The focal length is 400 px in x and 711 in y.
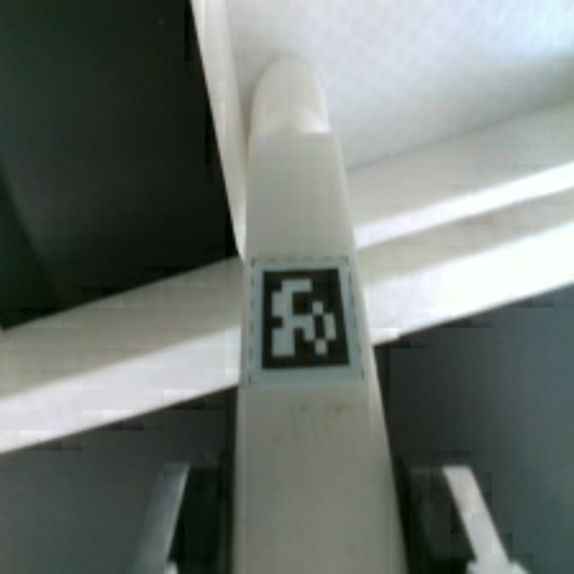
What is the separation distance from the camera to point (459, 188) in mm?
173

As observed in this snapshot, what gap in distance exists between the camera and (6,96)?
0.554 ft

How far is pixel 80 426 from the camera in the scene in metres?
0.20

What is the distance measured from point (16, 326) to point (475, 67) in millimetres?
229

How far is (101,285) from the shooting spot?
20.6 cm

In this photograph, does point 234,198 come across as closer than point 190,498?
No

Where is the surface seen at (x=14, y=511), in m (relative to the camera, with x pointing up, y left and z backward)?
(-0.086, 0.185, -0.270)

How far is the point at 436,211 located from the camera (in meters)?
0.17

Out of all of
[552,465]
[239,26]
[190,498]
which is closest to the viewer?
[190,498]

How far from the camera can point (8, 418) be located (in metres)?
0.19

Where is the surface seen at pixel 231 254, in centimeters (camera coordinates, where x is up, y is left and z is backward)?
(0.8, 3.0, -20.2)

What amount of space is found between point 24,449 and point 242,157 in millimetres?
187

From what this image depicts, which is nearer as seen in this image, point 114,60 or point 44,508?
point 114,60

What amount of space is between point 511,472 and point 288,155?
0.25 m

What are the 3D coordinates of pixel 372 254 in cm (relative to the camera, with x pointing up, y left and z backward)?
(0.7, -3.6, -17.7)

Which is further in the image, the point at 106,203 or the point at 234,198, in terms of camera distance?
the point at 106,203

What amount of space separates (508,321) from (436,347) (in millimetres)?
39

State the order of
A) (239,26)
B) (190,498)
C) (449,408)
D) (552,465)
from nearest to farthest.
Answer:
(190,498) < (239,26) < (449,408) < (552,465)

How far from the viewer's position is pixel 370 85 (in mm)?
172

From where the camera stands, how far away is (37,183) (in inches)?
7.26

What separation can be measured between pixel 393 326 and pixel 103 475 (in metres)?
0.19

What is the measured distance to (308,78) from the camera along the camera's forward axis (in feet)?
0.53
